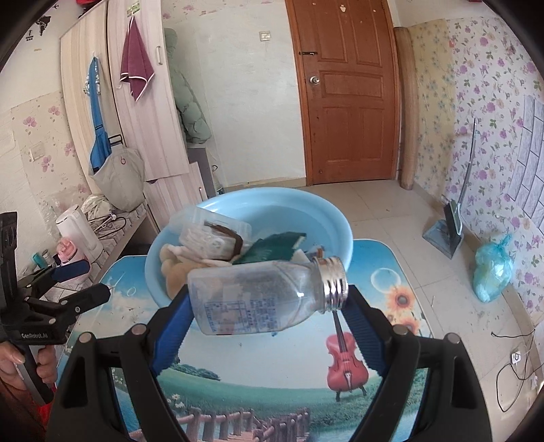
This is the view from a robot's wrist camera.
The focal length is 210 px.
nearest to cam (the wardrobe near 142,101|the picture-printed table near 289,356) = picture-printed table
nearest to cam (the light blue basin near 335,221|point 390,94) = light blue basin near 335,221
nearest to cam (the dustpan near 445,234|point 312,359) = point 312,359
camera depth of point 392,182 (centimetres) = 165
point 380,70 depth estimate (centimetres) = 110
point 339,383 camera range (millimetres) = 165
